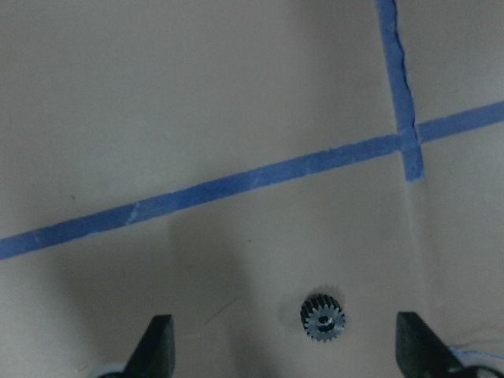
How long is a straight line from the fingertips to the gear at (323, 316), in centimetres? 4 centimeters
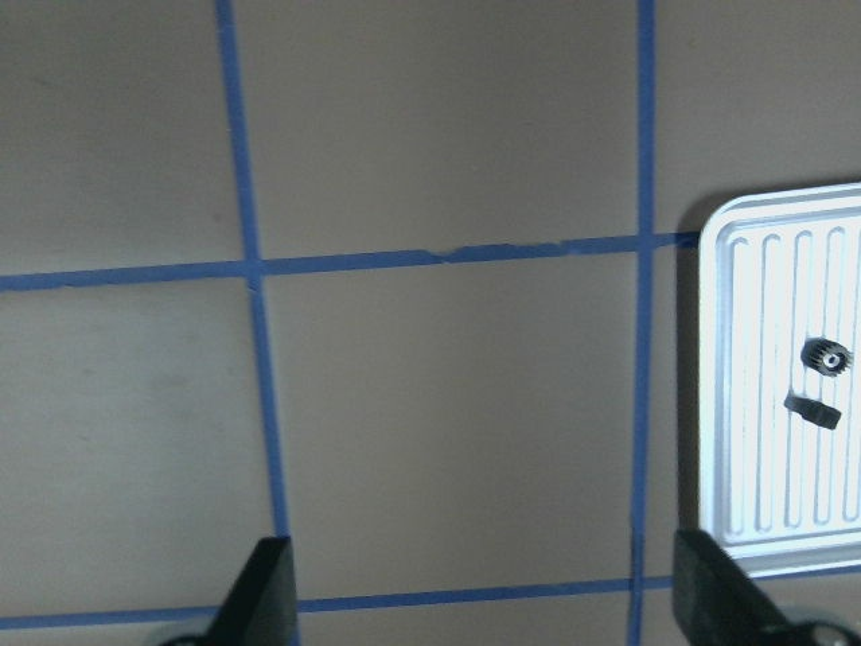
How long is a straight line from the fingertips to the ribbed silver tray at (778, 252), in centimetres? 32 centimeters
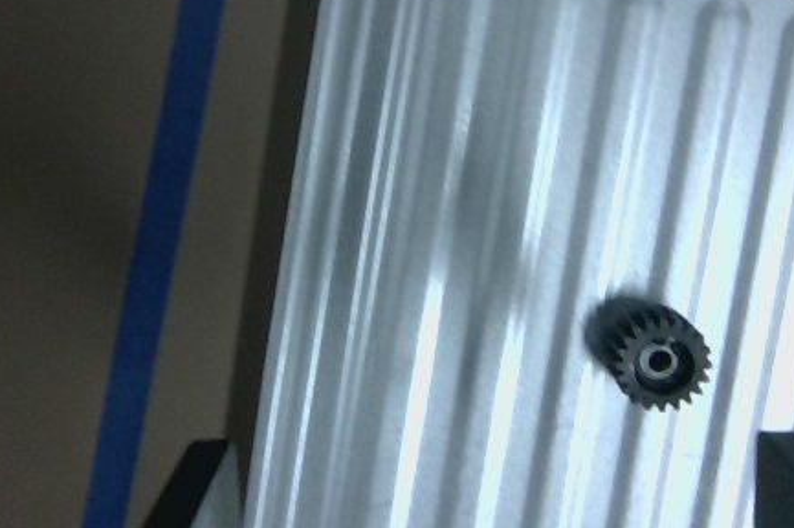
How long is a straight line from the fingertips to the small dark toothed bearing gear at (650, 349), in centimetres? 5 centimeters
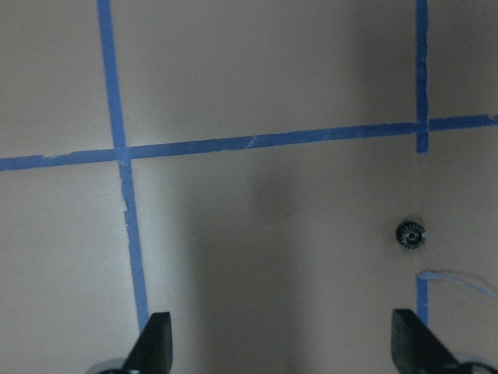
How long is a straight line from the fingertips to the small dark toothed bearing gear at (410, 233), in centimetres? 18 centimeters
